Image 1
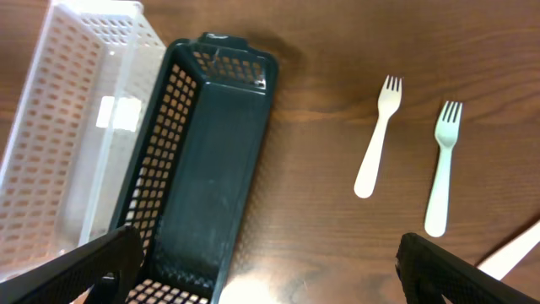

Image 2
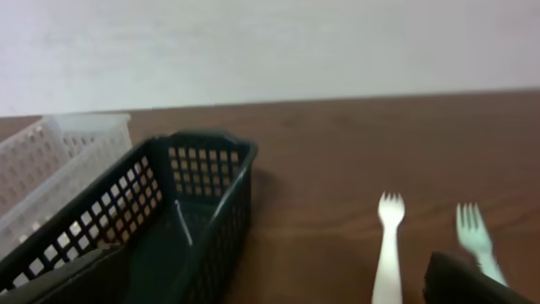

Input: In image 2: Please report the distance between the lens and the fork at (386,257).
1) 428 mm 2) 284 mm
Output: 2
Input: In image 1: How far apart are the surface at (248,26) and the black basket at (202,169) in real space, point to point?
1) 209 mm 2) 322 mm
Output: 1
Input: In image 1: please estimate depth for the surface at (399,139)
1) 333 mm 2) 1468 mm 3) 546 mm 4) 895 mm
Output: 1
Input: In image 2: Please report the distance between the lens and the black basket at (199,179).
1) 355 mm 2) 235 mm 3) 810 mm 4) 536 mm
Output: 1
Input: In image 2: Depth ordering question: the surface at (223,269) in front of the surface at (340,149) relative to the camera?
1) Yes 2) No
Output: 1
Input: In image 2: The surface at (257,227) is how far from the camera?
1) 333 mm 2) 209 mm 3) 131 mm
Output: 1
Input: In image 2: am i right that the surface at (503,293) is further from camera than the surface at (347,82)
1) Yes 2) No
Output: 2
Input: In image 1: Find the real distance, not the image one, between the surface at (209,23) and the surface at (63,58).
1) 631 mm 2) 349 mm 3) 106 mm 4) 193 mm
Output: 4
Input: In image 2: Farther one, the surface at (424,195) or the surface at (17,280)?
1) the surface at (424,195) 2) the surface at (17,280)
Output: 1
